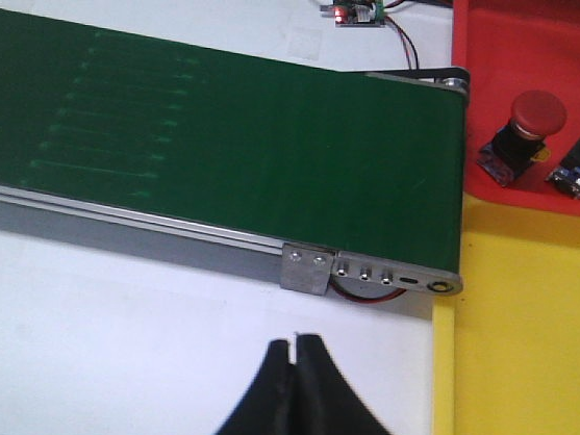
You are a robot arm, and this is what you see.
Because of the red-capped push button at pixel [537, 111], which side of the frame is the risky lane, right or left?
right

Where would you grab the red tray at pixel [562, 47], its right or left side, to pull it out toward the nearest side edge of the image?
right

